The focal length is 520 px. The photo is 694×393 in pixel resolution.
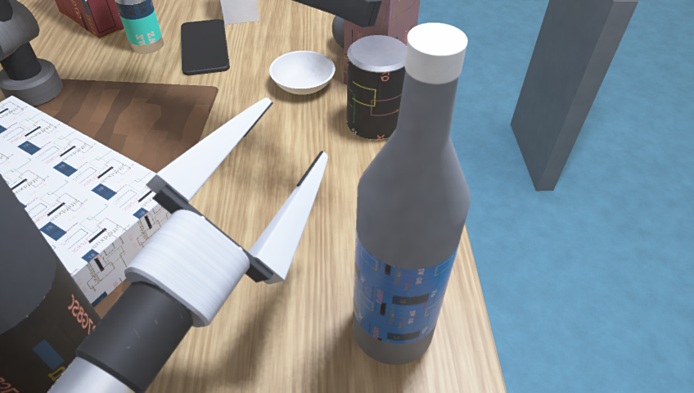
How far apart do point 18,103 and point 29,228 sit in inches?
15.15

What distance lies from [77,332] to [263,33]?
58.9 cm

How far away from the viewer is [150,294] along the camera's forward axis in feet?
1.060

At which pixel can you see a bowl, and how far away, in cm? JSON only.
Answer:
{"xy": [302, 71], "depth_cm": 75.1}

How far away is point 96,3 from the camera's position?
30.73 inches

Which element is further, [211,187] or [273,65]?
[273,65]

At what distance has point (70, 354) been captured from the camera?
365 millimetres

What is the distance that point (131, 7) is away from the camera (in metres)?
0.732

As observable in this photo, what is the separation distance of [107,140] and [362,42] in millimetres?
343

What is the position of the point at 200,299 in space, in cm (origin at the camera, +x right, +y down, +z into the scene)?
(-9.5, 6.7, 33.7)

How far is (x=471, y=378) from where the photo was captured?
1.486ft

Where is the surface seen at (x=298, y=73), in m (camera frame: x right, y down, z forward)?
(-0.071, -0.178, 0.750)

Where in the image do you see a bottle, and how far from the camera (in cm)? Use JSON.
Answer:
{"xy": [412, 207], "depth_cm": 31.5}

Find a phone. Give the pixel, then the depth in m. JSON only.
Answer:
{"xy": [204, 47], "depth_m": 0.785}

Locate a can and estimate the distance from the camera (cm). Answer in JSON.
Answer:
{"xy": [375, 86], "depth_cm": 59.4}

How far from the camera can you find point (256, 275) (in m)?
0.388

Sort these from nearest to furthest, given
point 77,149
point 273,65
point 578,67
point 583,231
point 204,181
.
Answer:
point 204,181 → point 77,149 → point 273,65 → point 578,67 → point 583,231

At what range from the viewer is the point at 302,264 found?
1.744ft

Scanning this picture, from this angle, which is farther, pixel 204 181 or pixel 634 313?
pixel 634 313

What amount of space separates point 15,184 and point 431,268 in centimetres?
43.6

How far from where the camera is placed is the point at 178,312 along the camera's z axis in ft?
1.073
